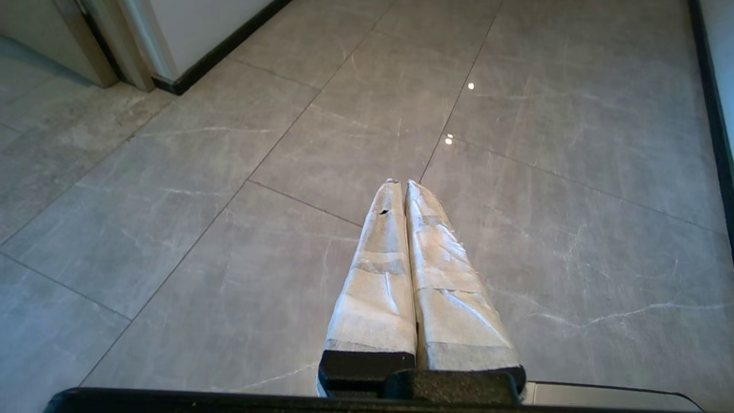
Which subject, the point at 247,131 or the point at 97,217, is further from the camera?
the point at 247,131

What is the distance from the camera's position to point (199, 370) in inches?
28.99

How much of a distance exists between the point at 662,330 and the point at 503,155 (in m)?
0.593

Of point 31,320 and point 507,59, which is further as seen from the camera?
point 507,59

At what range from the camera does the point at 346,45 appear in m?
1.398

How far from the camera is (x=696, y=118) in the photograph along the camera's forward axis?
1320 millimetres

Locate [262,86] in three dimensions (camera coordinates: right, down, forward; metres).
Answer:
(-0.342, -0.417, 1.226)

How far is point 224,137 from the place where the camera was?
108.8 centimetres

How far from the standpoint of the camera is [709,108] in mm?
1343

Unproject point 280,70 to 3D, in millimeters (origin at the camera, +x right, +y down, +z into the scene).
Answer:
(-295, -490, 1279)

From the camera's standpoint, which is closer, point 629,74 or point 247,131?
point 247,131

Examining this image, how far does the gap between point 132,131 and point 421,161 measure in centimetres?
84.1

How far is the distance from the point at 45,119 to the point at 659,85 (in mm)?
2095

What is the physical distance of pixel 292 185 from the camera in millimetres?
1008

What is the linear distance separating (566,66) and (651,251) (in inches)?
31.92

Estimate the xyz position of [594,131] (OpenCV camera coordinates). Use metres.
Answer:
(0.764, -0.274, 1.238)

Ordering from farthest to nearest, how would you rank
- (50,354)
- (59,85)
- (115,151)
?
(59,85)
(115,151)
(50,354)

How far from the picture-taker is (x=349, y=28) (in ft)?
4.787

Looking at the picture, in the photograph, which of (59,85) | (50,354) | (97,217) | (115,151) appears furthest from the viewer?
(59,85)

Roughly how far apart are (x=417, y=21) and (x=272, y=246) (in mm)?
1163

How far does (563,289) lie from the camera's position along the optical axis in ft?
2.950

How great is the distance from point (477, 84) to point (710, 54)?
1.015 metres

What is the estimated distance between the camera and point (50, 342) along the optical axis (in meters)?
0.745
